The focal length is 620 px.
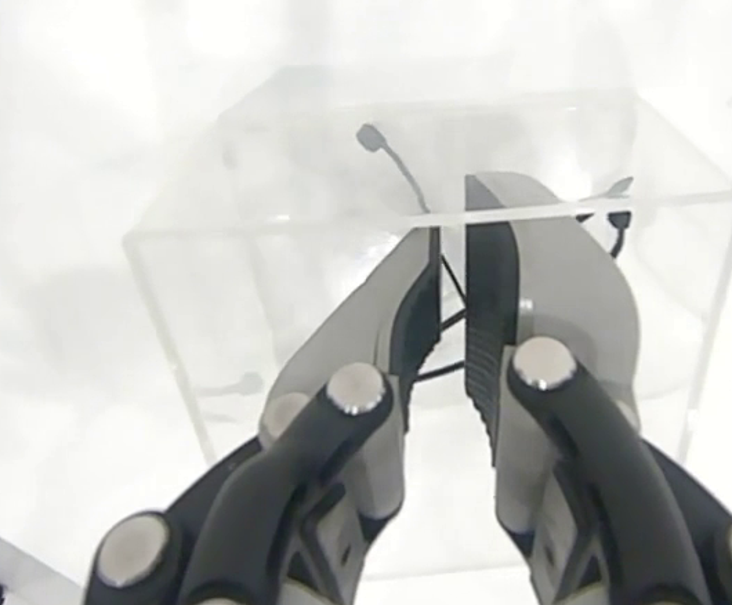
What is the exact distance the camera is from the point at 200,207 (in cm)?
14.1

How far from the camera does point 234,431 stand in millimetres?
186

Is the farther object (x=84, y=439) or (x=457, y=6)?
(x=84, y=439)

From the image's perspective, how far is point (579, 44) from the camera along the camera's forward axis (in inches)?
4.41

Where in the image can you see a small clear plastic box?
[178, 310]

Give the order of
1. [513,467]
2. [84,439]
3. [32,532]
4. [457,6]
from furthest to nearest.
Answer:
1. [32,532]
2. [84,439]
3. [457,6]
4. [513,467]

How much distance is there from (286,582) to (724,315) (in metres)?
0.132

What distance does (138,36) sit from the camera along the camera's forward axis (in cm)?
11.8

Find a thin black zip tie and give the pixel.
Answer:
[453, 274]

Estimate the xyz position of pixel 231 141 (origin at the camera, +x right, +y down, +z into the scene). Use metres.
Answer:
(-0.027, -0.035, 0.131)

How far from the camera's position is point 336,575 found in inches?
3.33

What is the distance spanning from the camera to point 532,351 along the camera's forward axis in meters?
0.086

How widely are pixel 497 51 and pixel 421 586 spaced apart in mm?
192

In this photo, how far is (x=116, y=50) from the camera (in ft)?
0.394

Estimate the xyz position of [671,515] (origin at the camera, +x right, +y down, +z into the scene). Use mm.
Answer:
(35, 24, 70)

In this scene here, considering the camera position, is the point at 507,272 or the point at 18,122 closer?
the point at 507,272

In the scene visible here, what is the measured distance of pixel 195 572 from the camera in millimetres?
72

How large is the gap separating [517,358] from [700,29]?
0.261ft

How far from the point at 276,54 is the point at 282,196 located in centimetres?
3.2
